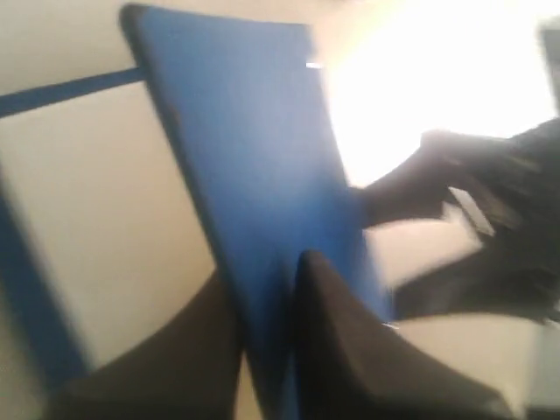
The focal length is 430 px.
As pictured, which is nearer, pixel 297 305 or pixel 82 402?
pixel 82 402

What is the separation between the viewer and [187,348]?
0.069m

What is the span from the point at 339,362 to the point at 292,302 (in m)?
0.023

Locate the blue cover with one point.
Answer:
(255,175)

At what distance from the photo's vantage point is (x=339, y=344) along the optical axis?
0.073 m

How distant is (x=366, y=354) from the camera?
0.069m

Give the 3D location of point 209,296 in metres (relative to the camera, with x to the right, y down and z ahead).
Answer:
(-0.015, 0.022, 0.092)

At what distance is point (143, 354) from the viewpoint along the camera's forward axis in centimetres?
6.7

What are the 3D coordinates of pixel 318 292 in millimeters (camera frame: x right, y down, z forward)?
(9, 22, 91)

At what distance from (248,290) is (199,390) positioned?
0.036m

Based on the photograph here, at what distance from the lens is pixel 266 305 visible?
9.5 centimetres

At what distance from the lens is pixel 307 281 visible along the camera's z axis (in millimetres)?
99

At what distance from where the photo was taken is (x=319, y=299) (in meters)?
0.088

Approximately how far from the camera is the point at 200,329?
0.076 metres

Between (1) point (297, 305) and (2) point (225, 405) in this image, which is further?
(1) point (297, 305)

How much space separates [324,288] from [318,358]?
0.084 feet

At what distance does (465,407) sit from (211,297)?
0.175 ft
